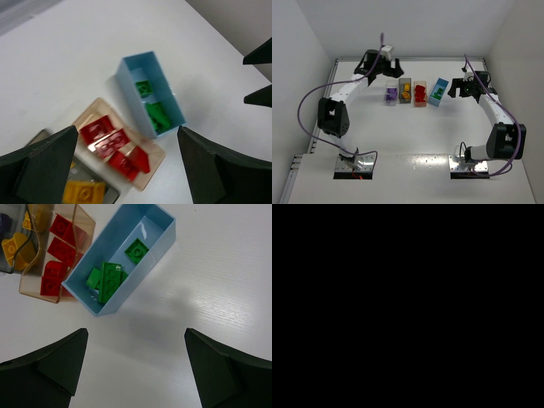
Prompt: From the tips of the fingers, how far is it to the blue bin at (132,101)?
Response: Looks like 8.5 in.

